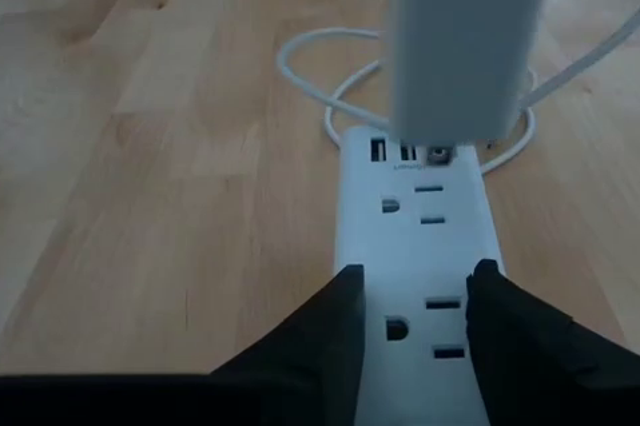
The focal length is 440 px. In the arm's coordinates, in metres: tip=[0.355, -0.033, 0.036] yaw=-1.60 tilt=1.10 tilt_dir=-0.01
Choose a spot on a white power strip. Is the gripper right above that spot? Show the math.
White power strip: pixel (417, 222)
Where the gripper would land: (414, 284)
Gap right in the picture: about 0.001 m
Gap up in the picture: about 0.018 m
Picture right, in the arm's axes = (cos(yaw), sin(yaw)) = (cos(-1.60), sin(-1.60)) = (-0.029, -1.000)
Picture up, in the arm's axes = (-sin(yaw), cos(yaw)) = (1.000, -0.029)
Move = gap right * picture right + gap up * picture up = 0.001 * (-0.029, -1.000) + 0.018 * (1.000, -0.029) = (0.018, -0.002) m
Goal = tip + move = (0.355, -0.033) + (0.018, -0.002) = (0.373, -0.035) m
Length of the move = sqrt(0.018^2 + (-0.002)^2) = 0.018 m
Lined up (within 0.02 m)? 0.018 < 0.02, so yes
